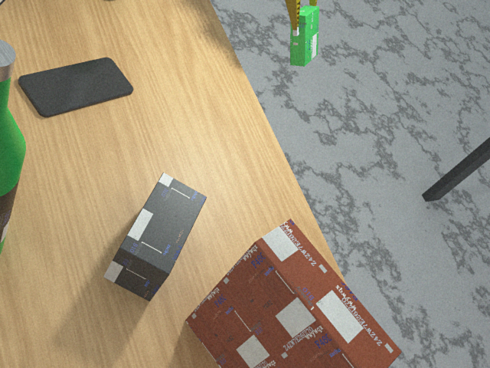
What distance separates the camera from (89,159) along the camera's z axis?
79.3 centimetres

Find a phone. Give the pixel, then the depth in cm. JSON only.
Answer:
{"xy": [74, 87], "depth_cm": 84.3}

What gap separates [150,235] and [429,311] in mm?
1435

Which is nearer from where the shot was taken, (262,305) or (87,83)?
(262,305)

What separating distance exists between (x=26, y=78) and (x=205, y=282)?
379 mm

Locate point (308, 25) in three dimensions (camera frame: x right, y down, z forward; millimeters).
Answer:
(109, -274, 1007)

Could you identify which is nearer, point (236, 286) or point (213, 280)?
point (236, 286)

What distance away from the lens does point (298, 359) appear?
0.59m

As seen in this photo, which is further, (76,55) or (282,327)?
(76,55)

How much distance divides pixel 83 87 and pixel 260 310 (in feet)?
1.46

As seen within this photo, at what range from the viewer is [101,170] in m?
0.79

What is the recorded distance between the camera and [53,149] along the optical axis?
77.7 cm

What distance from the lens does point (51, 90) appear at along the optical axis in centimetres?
82.2

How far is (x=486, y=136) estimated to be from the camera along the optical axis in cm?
263.3

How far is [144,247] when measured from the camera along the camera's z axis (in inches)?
26.07

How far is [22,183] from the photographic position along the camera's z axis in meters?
0.73

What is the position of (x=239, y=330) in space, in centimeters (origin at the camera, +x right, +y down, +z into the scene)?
(-0.6, 16.2, 64.5)

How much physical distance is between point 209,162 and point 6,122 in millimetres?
417
